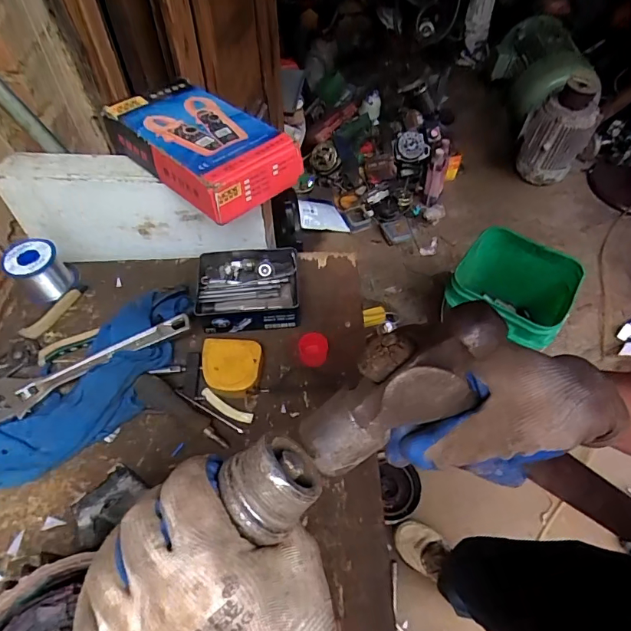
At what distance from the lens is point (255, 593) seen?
190mm

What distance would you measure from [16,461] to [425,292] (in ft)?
3.65

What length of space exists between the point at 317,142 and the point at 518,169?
62.7cm

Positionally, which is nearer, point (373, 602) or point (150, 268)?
point (373, 602)

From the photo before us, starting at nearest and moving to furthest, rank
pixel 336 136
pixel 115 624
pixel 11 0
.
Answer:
pixel 115 624 → pixel 11 0 → pixel 336 136

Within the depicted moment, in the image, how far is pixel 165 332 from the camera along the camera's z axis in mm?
539

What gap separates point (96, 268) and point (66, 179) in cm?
12.2

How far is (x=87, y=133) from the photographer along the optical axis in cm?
70.4

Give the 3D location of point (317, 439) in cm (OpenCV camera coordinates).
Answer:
(0.1, 7.0, 25.2)

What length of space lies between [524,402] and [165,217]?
0.52m

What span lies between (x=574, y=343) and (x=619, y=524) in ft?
3.14

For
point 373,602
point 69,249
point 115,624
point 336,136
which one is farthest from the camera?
point 336,136

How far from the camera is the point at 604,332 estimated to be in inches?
46.76

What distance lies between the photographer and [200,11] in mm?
618

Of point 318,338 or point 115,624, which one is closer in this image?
point 115,624

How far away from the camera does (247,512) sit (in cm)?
20.4

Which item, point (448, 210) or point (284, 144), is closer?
point (284, 144)

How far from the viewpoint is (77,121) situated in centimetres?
63.7

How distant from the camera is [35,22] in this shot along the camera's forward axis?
0.53 meters

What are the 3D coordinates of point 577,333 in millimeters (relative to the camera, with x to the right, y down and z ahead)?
(735, 48, 1206)

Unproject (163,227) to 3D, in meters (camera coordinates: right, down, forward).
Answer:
(-0.211, -0.124, 0.620)

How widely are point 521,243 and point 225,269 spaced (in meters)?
0.80

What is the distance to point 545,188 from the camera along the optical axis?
1336mm
